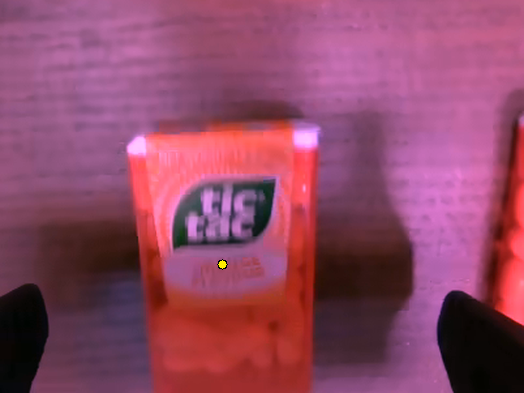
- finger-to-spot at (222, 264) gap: 0.7 inches
